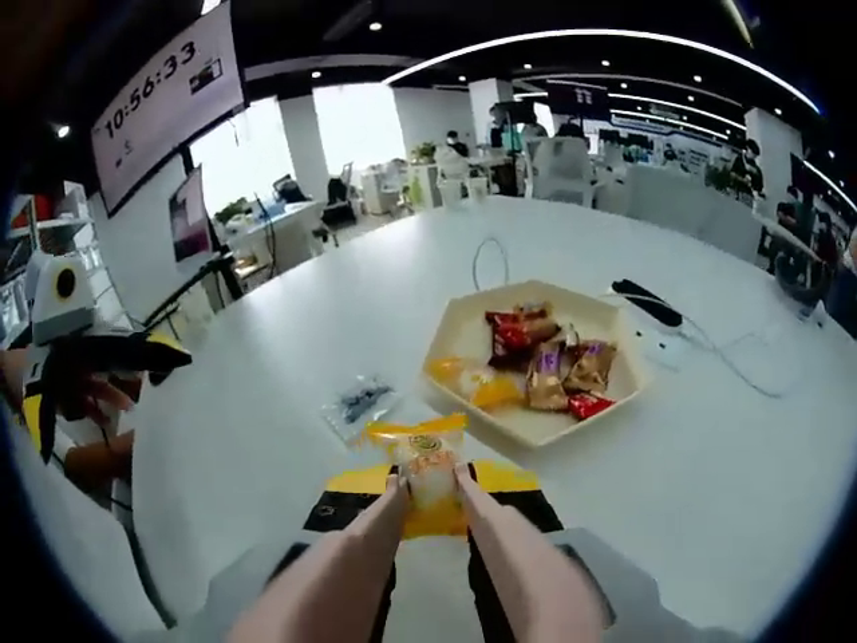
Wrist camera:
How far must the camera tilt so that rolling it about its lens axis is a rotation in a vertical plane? 34 degrees.
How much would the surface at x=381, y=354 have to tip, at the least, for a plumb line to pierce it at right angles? 0 degrees.
